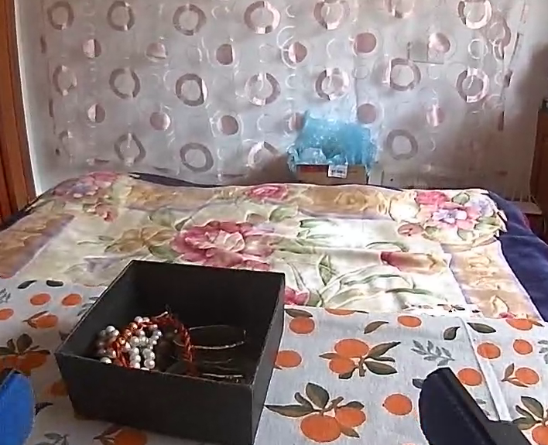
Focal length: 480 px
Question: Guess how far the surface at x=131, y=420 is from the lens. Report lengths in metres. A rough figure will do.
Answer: 0.28

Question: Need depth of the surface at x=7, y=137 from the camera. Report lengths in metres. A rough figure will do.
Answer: 1.30

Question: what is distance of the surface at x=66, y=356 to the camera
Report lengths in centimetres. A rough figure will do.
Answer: 26

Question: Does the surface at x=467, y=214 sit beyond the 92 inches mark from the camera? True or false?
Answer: false

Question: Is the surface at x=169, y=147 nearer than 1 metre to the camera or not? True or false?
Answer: false

